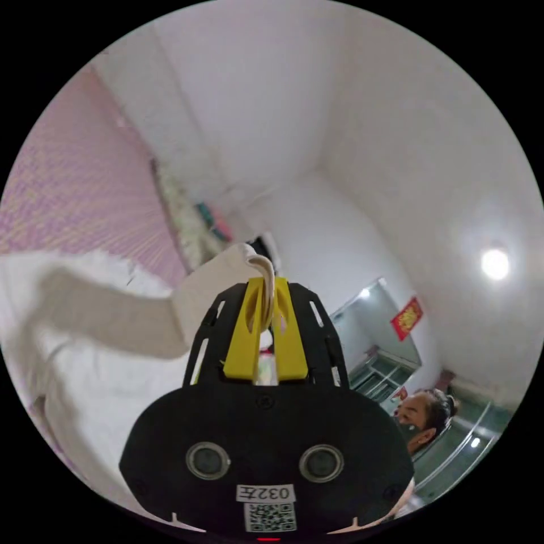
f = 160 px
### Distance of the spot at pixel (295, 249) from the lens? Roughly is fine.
2.1 metres.

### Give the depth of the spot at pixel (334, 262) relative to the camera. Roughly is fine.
2.1 metres.

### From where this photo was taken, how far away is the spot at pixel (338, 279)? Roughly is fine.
2.0 metres.

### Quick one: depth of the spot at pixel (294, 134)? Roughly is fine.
1.5 metres.

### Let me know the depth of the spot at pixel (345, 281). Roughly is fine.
2.0 metres.

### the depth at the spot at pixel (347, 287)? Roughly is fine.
2.0 metres.

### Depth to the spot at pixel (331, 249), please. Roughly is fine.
2.1 metres.

